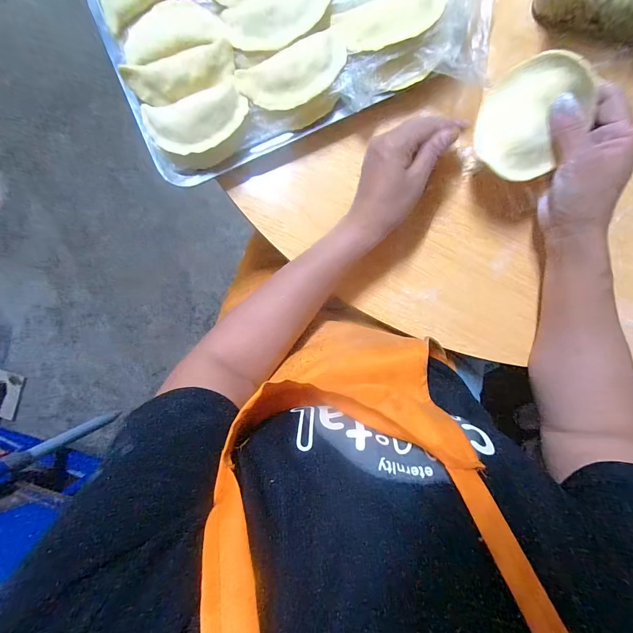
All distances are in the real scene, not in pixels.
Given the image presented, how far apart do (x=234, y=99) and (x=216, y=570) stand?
0.38 m

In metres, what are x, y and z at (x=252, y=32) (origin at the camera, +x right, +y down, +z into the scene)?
(-0.064, -0.285, 0.329)

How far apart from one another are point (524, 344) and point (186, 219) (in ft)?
3.67

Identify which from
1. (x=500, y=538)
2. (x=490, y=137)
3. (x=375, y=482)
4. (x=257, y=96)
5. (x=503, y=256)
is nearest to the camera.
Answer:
(x=500, y=538)

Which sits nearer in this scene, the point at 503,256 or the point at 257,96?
the point at 257,96

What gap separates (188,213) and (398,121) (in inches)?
38.05

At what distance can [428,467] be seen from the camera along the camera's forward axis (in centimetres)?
20.7

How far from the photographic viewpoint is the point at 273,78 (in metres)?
0.32

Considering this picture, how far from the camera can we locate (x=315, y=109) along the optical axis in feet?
1.11

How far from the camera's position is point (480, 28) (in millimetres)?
329

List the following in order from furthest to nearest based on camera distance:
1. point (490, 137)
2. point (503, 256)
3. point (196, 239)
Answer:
point (196, 239), point (503, 256), point (490, 137)

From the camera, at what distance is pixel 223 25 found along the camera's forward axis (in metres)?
0.34

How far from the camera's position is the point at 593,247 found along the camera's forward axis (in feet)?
0.97

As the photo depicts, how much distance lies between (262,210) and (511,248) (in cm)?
28.8

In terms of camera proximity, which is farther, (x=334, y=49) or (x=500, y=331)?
(x=500, y=331)

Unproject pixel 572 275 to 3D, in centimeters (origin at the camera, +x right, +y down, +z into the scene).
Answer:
(24.0, -3.9, 30.6)

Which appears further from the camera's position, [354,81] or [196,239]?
[196,239]

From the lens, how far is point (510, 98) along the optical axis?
29.0 cm

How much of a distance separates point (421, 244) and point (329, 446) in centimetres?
25.8

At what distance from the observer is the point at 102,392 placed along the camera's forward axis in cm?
118.2

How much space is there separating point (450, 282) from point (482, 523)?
0.845ft

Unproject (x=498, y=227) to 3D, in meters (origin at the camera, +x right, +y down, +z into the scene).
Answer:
(0.205, -0.100, 0.367)

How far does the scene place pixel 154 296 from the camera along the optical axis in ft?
3.96
